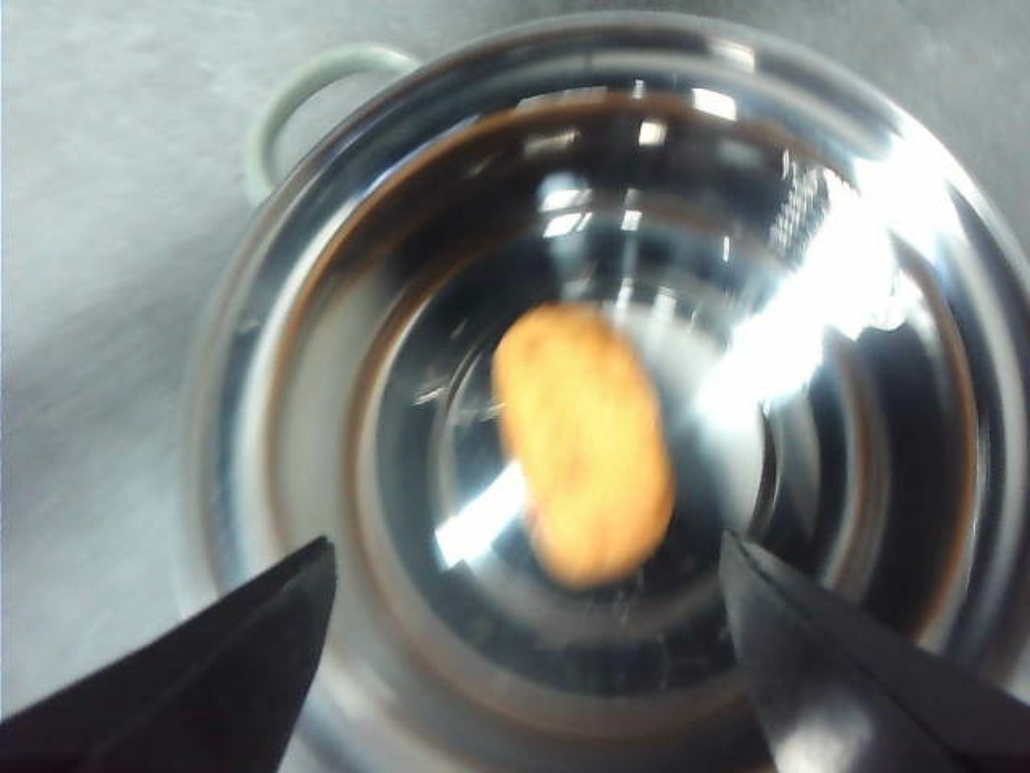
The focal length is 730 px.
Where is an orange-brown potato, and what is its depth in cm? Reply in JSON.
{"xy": [581, 414], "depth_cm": 23.2}
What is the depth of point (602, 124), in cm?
23.2
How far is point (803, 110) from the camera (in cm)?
20.1
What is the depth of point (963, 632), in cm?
18.3
